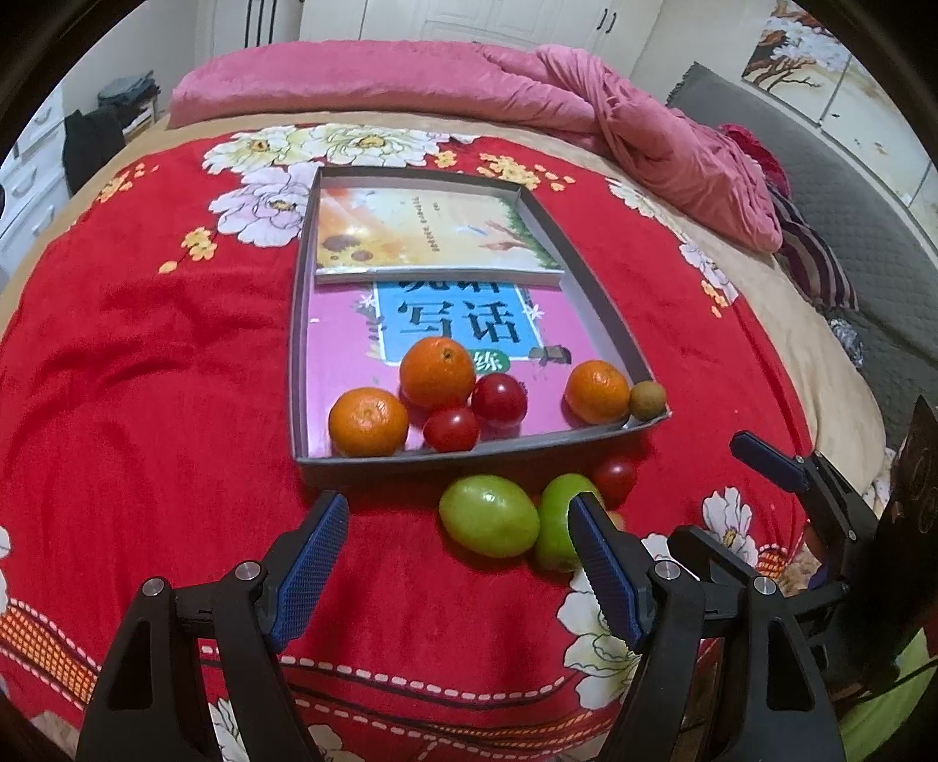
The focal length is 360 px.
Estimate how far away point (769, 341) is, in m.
0.34
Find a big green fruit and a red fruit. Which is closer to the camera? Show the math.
Big green fruit: at (486, 514), depth ~ 16.2 cm
Red fruit: at (499, 400), depth ~ 19.2 cm
Comparison: 16.2 < 19.2
Answer: big green fruit
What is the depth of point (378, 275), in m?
0.24
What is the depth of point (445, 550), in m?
0.17
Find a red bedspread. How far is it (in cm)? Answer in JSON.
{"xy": [408, 623], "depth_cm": 14.9}
